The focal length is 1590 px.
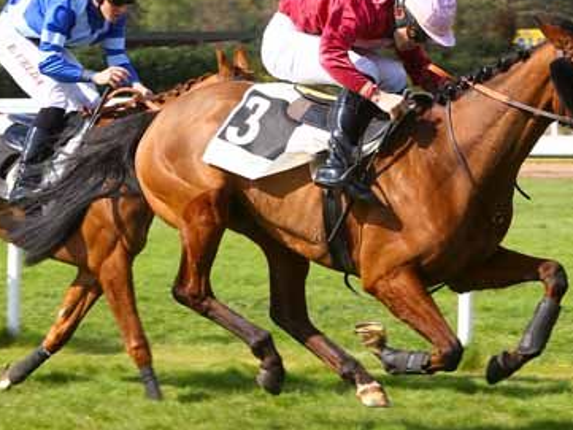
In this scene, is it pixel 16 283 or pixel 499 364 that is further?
pixel 16 283

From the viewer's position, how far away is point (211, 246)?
5.96 metres

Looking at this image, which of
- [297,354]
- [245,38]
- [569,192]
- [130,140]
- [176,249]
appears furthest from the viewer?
[245,38]

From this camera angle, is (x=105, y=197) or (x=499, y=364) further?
(x=105, y=197)

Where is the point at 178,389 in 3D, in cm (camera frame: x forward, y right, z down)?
(649, -44, 72)

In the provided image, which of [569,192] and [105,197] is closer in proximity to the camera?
[105,197]

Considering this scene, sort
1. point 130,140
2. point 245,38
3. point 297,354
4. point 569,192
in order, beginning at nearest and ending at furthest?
point 130,140, point 297,354, point 569,192, point 245,38

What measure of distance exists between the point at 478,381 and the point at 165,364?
4.72 feet

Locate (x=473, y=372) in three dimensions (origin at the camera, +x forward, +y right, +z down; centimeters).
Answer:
(697, 82, 69)

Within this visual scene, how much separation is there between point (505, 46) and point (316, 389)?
1590 millimetres

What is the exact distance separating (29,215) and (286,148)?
4.49 feet

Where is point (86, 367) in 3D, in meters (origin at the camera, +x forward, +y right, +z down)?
(6.90, -0.87, 0.66)

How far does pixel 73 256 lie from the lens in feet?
21.3

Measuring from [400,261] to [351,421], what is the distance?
78 centimetres

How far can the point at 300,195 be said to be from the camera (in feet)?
18.8

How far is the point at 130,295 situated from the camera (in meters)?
6.36

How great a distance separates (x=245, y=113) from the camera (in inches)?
232

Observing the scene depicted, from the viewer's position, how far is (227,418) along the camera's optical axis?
5.91 metres

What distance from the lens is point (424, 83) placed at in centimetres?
598

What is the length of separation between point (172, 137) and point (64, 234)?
0.66m

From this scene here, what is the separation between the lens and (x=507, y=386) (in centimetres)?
659

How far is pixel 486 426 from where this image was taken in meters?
5.82

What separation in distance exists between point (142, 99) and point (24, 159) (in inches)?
21.6
